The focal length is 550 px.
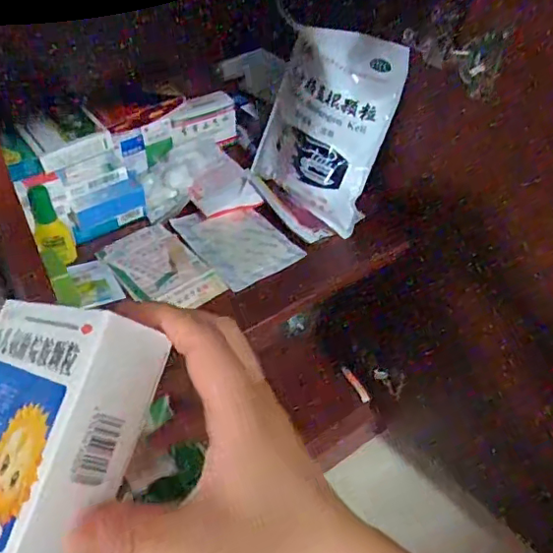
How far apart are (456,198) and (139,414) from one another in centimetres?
43.5

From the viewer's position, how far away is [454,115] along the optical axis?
526 millimetres

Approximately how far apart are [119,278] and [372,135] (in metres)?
0.312

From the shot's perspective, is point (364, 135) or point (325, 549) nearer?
point (325, 549)

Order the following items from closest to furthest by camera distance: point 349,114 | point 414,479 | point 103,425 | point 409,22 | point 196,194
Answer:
point 103,425 → point 409,22 → point 349,114 → point 196,194 → point 414,479

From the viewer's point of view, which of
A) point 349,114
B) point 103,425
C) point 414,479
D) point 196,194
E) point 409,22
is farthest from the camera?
point 414,479

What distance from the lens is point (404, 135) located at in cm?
57.7

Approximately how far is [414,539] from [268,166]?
2.127 feet

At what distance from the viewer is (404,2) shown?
530 millimetres

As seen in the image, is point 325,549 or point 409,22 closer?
point 325,549

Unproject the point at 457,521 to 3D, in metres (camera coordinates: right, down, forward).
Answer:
(0.279, 0.378, 0.854)

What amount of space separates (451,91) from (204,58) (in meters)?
0.320

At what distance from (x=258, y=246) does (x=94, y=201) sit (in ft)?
0.618

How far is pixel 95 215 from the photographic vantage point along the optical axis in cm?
62.2

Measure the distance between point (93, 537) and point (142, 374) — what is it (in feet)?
0.203

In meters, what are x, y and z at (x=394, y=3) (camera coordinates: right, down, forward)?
(0.115, -0.266, 0.540)

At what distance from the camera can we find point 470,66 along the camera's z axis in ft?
1.609

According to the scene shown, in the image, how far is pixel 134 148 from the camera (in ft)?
2.252

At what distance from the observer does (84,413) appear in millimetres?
205

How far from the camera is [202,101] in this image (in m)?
0.733

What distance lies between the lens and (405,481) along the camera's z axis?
2.981 feet

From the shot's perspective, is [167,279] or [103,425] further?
[167,279]

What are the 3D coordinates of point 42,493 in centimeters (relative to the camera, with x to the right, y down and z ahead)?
(-8.3, 7.7, 19.6)
